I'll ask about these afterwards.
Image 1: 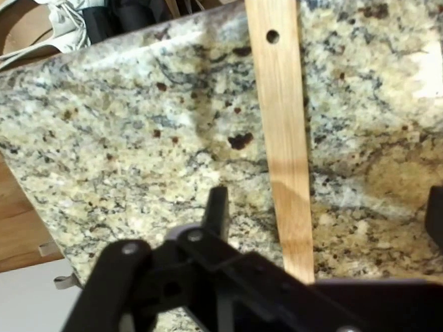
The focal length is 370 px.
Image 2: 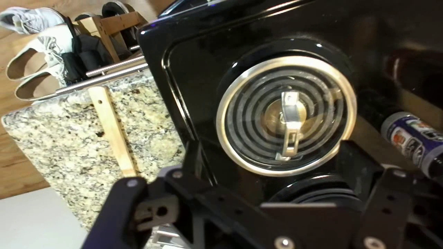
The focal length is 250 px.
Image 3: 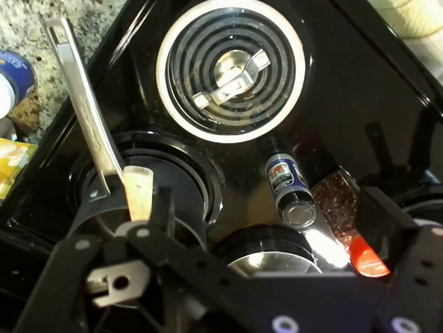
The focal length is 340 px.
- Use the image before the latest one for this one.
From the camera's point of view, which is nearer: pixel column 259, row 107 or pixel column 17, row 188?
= pixel column 259, row 107
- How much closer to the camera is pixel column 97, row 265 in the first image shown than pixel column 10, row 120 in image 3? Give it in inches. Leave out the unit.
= 15.2
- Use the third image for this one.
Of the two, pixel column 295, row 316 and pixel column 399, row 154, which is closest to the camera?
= pixel column 295, row 316
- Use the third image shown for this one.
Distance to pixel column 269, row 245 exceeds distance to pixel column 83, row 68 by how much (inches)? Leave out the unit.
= 10.6
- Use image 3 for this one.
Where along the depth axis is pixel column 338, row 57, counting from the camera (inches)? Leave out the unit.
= 16.7
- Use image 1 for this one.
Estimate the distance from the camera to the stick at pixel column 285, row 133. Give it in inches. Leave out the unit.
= 7.8
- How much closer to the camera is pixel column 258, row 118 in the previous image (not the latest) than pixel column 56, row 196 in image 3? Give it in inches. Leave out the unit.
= 6.9
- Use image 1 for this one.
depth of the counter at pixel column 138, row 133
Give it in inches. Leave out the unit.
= 8.7
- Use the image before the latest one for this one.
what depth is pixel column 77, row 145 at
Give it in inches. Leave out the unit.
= 16.5
